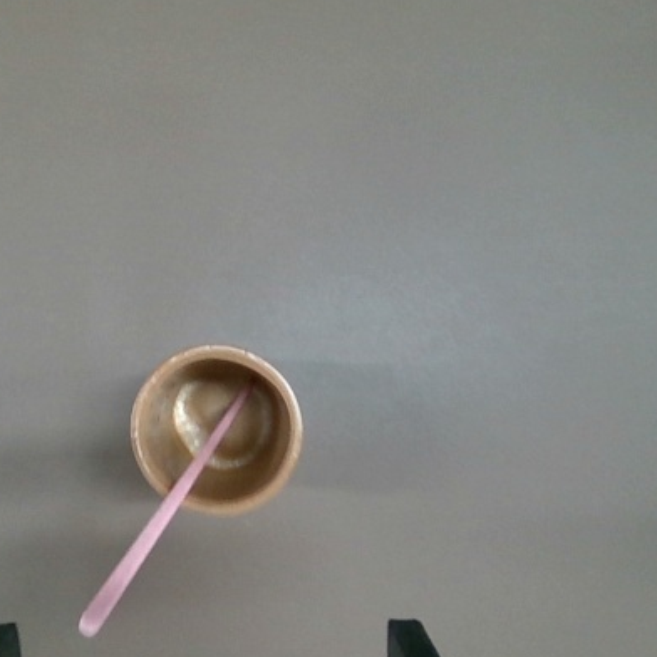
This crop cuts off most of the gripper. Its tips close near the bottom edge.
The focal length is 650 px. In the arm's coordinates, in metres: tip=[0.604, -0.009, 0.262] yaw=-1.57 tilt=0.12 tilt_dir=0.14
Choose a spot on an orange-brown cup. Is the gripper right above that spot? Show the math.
Orange-brown cup: at (240, 455)
Where the gripper would land: (234, 492)
Offset right in the image ≈ 0.005 m
Offset up in the image ≈ 0.026 m
Image right, in the arm's axes = (cos(yaw), sin(yaw)) = (cos(-1.57), sin(-1.57)) = (0.001, -1.000)
Image up, in the arm's axes = (-sin(yaw), cos(yaw)) = (1.000, 0.001)
Move = offset right * image right + offset up * image up = 0.005 * (0.001, -1.000) + 0.026 * (1.000, 0.001) = (0.026, -0.005) m
Target = tip + move = (0.604, -0.009) + (0.026, -0.005) = (0.630, -0.014) m
Length of the move = sqrt(0.026^2 + (-0.005)^2) = 0.026 m
Lined up (within 0.02 m)? 0.026 >= 0.02, so no
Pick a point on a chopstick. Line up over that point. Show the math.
Chopstick: at (160, 523)
Where the gripper would land: (234, 492)
Offset right in the image ≈ -0.025 m
Offset up in the image ≈ 0.010 m (as if seen from straight overhead; perspective puts the point's pixel below the landing spot)
Image right, in the arm's axes = (cos(yaw), sin(yaw)) = (cos(-1.57), sin(-1.57)) = (0.001, -1.000)
Image up, in the arm's axes = (-sin(yaw), cos(yaw)) = (1.000, 0.001)
Move = offset right * image right + offset up * image up = -0.025 * (0.001, -1.000) + 0.010 * (1.000, 0.001) = (0.010, 0.025) m
Target = tip + move = (0.604, -0.009) + (0.010, 0.025) = (0.614, 0.016) m
Length of the move = sqrt(0.010^2 + 0.025^2) = 0.027 m
Lined up already (within 0.02 m)? 0.027 >= 0.02, so no
